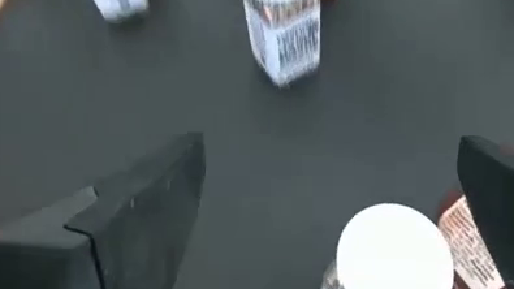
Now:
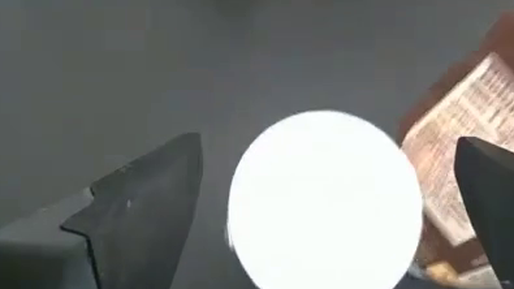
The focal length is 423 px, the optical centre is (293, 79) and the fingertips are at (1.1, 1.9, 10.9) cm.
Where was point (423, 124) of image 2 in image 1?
[452, 208]
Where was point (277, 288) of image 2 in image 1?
out of view
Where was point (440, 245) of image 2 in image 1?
out of view
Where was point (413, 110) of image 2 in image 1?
[443, 199]
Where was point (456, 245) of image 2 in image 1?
out of view
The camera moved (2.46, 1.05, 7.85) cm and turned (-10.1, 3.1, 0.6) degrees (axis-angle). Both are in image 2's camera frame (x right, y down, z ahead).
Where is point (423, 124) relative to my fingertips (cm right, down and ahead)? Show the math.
Same point in image 1: (452, 208)
Lens distortion: small
Corrected for the turn = (452, 208) rotated by (10.1, -3.1, -0.6) degrees = (422, 127)
Shift in y = 127 - 124 = 3 px, too small to triangulate
Estimated depth ≈ 14.3 cm
Right of the camera = (x - centre x) · depth / focal length = (423 - 293) · 14.3 / 423 = 4.4 cm
Down from the camera = (y - centre y) · depth / focal length = (124 - 79) · 14.3 / 423 = 1.5 cm
From the fingertips = (right, down, depth) - fingertips = (4.4, 1.5, 14.3) - (1.1, 1.9, 10.9) = (3.3, -0.4, 3.4) cm
Between the fingers? no
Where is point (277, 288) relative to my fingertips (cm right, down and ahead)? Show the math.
Same point in image 1: out of view, so can't triangulate
Estimated depth ≈ 9.3 cm
Right of the camera = (x - centre x) · depth / focal length = (277 - 293) · 9.3 / 423 = -0.4 cm
Down from the camera = (y - centre y) · depth / focal length = (288 - 79) · 9.3 / 423 = 4.6 cm
From the fingertips = (right, down, depth) - fingertips = (-0.4, 4.6, 9.3) - (1.1, 1.9, 10.9) = (-1.5, 2.7, -1.6) cm
Between the fingers? no
